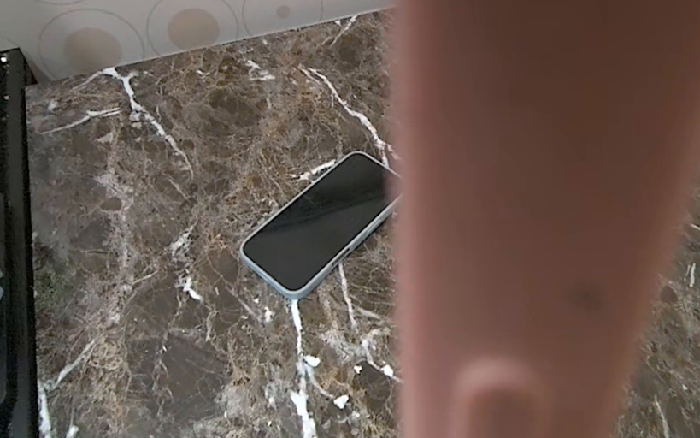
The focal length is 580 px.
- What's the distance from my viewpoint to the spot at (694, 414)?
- 0.405 metres
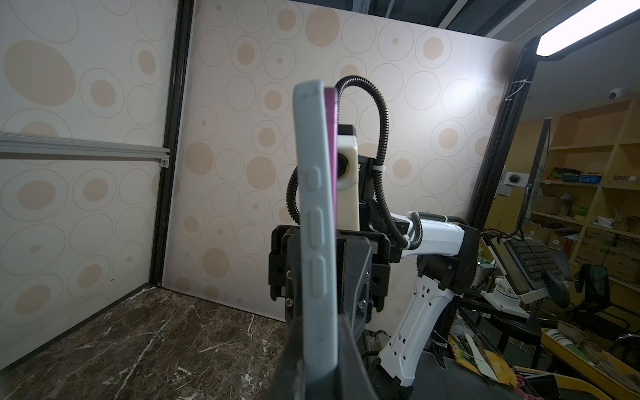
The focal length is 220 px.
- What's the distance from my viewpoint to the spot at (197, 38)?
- 0.731 metres
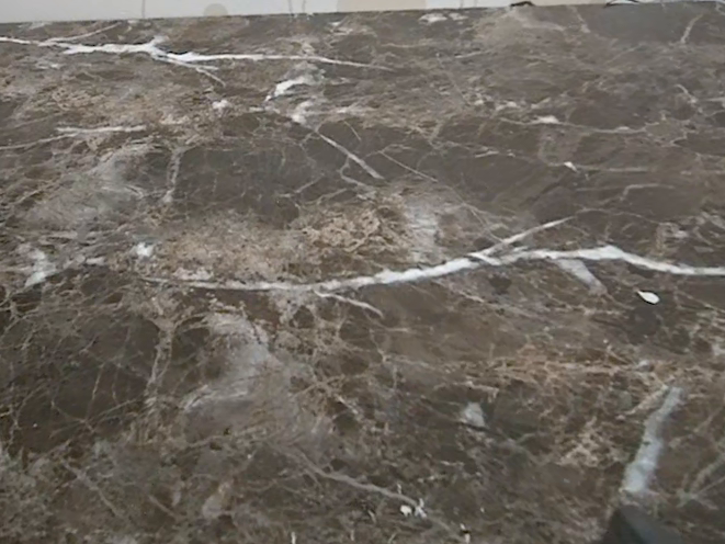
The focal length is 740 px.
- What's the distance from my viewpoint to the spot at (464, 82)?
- 0.388 metres
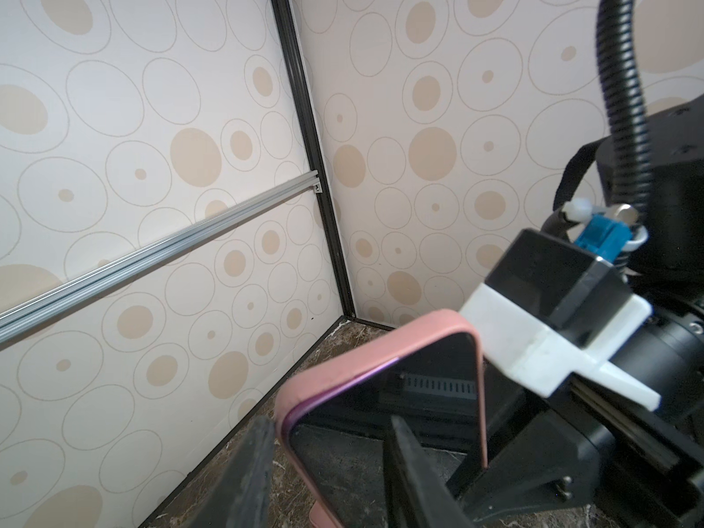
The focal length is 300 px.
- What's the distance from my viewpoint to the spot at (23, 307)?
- 0.369 metres
